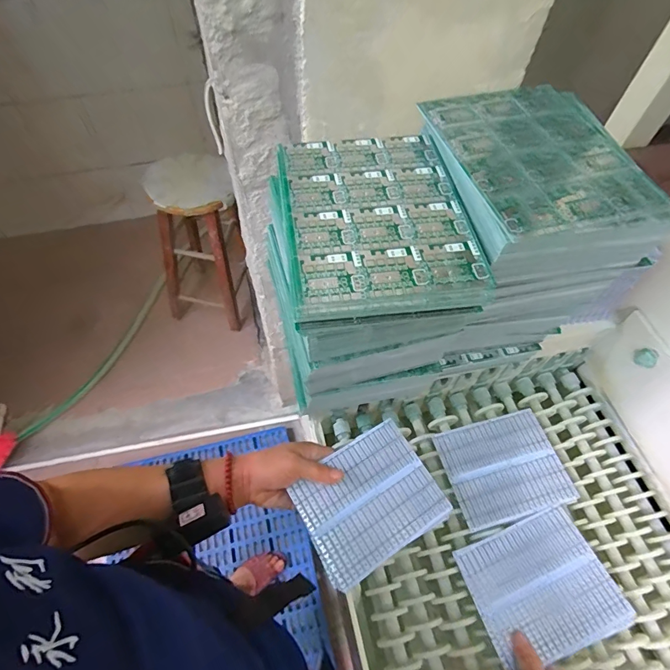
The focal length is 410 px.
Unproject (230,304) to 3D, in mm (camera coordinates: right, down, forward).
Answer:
(-404, -116, 1566)

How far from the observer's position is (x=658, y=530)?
50.1 centimetres

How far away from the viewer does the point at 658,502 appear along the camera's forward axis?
0.521 m

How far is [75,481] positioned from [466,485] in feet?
1.425

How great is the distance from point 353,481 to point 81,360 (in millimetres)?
1909

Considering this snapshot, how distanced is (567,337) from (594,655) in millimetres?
354

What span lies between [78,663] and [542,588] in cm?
44.7

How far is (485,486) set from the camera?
508mm

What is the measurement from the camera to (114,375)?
58.80 inches

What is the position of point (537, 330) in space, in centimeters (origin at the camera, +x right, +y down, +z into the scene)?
(21.7, -0.5, 44.3)

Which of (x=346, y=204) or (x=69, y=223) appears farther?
(x=69, y=223)

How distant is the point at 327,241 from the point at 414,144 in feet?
0.480

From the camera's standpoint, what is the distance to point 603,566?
18.00 inches

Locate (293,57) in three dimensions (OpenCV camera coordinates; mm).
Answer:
(-54, -363, 536)

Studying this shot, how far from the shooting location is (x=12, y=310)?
70.51 inches

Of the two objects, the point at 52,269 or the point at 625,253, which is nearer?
the point at 625,253

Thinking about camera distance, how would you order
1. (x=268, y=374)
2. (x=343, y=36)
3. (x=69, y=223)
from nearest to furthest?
1. (x=343, y=36)
2. (x=268, y=374)
3. (x=69, y=223)

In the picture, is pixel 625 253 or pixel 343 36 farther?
pixel 343 36

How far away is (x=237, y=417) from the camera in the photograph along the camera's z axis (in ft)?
4.792

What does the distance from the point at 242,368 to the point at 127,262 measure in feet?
2.982

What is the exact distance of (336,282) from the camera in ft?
0.956

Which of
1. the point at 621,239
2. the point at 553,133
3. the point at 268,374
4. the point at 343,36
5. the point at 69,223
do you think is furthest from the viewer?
the point at 69,223

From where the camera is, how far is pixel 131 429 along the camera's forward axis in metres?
1.387
